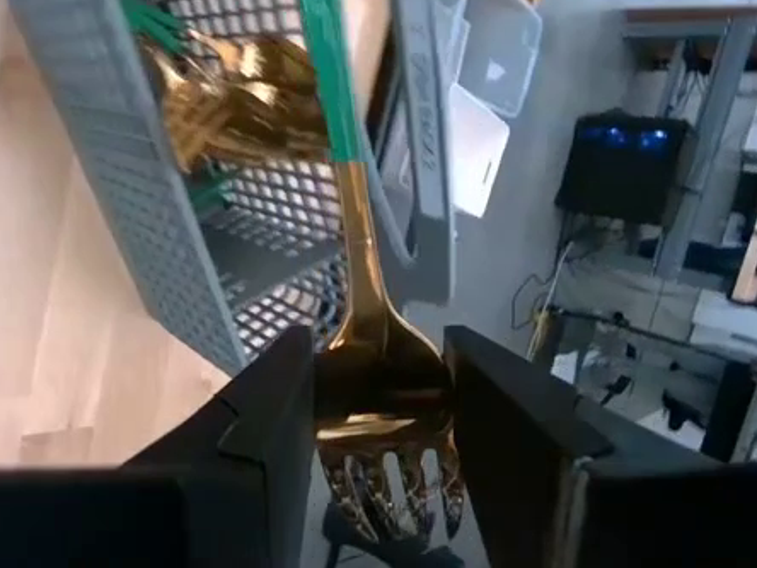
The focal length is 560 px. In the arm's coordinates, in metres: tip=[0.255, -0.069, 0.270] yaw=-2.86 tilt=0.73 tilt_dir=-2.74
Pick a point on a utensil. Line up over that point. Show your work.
Utensil: at (382, 372)
Going straight down, the gripper lands at: (380, 356)
Error right in the picture: about -0.005 m
Error up in the picture: about 0.000 m
Picture right, in the arm's axes = (cos(yaw), sin(yaw)) = (cos(-2.86), sin(-2.86)) = (-0.961, -0.278)
Picture up, in the arm's axes = (-sin(yaw), cos(yaw)) = (0.278, -0.961)
Move = error right * picture right + error up * picture up = -0.005 * (-0.961, -0.278) + 0.000 * (0.278, -0.961) = (0.005, 0.001) m
New position = tip + move = (0.255, -0.069) + (0.005, 0.001) = (0.260, -0.068) m
Length of the move = sqrt(0.005^2 + 0.001^2) = 0.005 m
Already lined up (within 0.02 m)? 0.005 < 0.02, so yes
